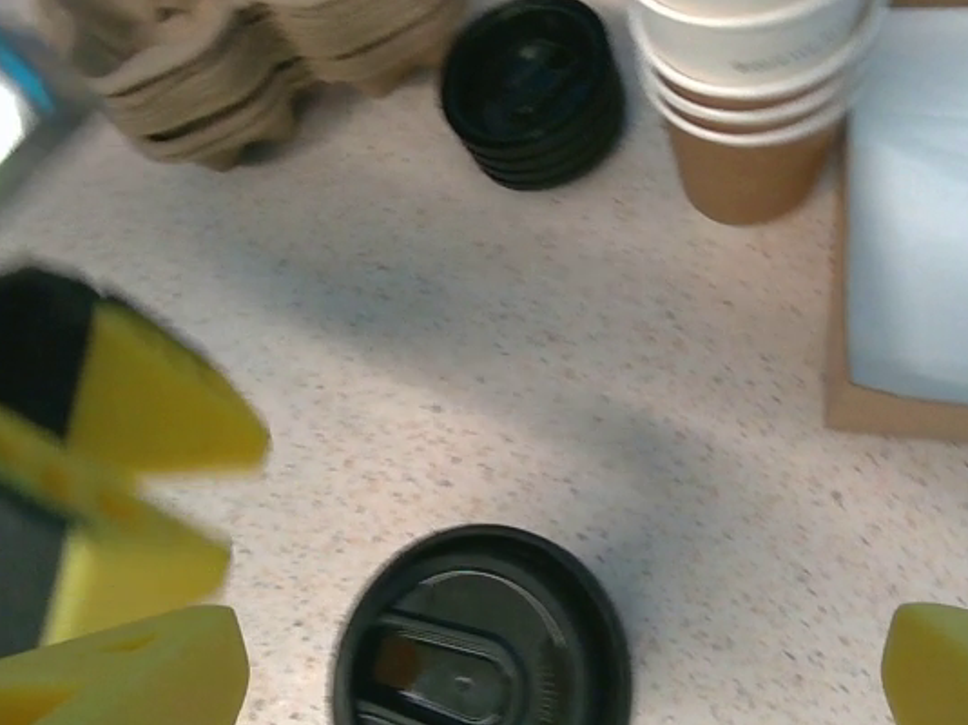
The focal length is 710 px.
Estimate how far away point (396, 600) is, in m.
0.199
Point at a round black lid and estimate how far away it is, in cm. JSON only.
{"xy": [526, 66], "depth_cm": 36.7}
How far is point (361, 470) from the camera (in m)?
0.351
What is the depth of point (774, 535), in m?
0.300
